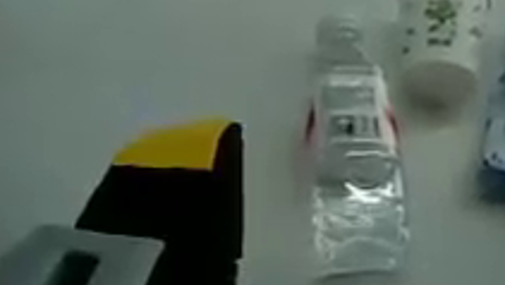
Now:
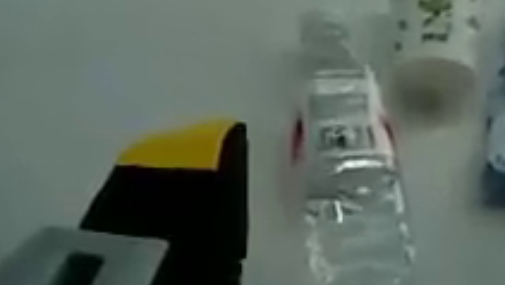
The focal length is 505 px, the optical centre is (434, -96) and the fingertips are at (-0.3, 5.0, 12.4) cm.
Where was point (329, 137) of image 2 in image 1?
[338, 125]
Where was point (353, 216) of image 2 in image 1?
[355, 199]
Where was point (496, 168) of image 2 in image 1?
[492, 165]
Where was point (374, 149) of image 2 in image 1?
[379, 139]
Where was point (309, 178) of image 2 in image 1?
[319, 161]
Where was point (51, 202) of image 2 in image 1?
[66, 192]
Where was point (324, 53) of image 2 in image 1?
[337, 55]
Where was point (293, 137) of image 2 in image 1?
[305, 125]
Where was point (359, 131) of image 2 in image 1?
[366, 121]
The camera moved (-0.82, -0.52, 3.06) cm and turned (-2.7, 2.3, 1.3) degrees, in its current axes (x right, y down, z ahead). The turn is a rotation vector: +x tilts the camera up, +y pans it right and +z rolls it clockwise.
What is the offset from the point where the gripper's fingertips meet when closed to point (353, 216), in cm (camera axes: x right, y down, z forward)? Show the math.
In image 1: (355, 199)
Lens distortion: too large to triangulate
Estimated depth ≈ 22.8 cm
Right of the camera ≈ -4.3 cm
Down from the camera ≈ 16.5 cm
From the fingertips = (right, down, depth) - fingertips = (-4.3, 16.5, 22.8) - (-0.3, 5.0, 12.4) = (-4.0, 11.5, 10.4) cm
If I closed now, would that point be between the fingertips? no
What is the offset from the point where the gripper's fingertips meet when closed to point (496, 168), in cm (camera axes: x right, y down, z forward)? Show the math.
In image 1: (492, 165)
Lens distortion: large, but it mostly cancels out here
Corrected for the turn = (492, 165) rotated by (2.7, -2.3, -1.3) degrees = (476, 133)
Parallax in y = 133 - 168 = -35 px
Pixels from centre = 133 - (-96) = 229 px
Depth = (focal length * move down - pixels from centre * move ahead) / parallax = (505 * (-0.52) - 229 * 3.06) / (-35) = (-262.6 - 700.74) / (-35) = -963.34 / (-35) = 27.5 cm
Right of the camera ≈ 3.7 cm
Down from the camera ≈ 16.0 cm
From the fingertips = (right, down, depth) - fingertips = (3.7, 16.0, 27.5) - (-0.3, 5.0, 12.4) = (4.0, 11.0, 15.1) cm
If I closed now, would that point be between the fingertips? no
